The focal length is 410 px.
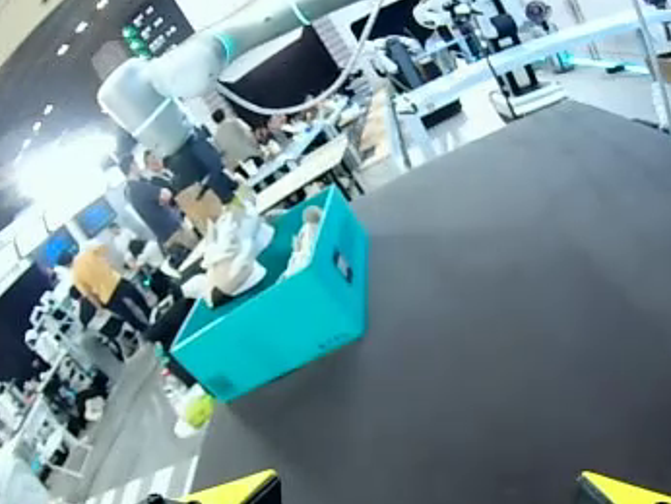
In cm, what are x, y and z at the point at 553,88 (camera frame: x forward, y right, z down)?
(265.3, 156.0, -133.4)

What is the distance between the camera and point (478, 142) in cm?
104.5

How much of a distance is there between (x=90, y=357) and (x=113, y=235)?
6.235 ft

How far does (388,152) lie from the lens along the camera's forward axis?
2.79 metres

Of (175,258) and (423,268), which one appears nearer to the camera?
(423,268)

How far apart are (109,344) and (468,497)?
5775 mm

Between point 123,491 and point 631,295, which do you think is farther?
point 123,491

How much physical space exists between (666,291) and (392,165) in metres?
2.46

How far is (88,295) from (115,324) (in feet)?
1.94

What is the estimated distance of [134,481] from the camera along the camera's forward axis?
2.33 metres

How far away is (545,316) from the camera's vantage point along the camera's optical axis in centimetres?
41.1

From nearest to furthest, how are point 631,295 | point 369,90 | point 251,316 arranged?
1. point 631,295
2. point 251,316
3. point 369,90

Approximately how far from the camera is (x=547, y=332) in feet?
1.28

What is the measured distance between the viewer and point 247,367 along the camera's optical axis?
637mm

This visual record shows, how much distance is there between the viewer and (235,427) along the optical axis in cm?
60.3

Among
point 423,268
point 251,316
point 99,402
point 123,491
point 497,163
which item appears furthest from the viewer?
point 99,402

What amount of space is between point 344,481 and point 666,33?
383.9 centimetres

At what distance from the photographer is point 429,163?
3.595 ft

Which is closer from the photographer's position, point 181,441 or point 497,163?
point 497,163

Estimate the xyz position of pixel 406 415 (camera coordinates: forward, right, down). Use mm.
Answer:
(417, 74, 178)

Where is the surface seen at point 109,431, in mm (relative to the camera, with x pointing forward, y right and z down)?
(3481, -2435, 1647)

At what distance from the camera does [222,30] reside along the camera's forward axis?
604 mm

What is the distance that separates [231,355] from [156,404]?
10.028 feet
